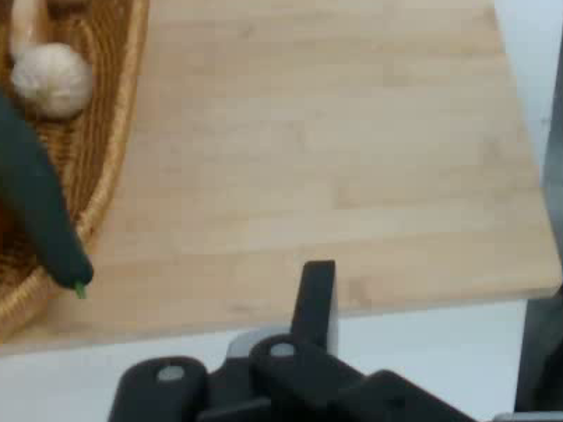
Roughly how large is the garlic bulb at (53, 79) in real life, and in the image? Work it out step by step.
True span ≈ 4.5 cm
Endpoints: (28, 105), (79, 55)
Span in the image = √((79 - 28)² + (105 - 55)²) = 71 px
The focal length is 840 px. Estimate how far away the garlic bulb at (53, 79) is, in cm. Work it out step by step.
Distance = focal length × true span / span in the image = 840 × 4.5 / 71 = 53.2 cm
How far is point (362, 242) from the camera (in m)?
0.551
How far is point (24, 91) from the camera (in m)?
0.543
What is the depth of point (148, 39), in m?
0.622
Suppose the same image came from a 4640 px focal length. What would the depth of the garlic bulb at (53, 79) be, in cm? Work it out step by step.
Distance = focal length × true span / span in the image = 4640 × 4.5 / 71 = 294.1 cm
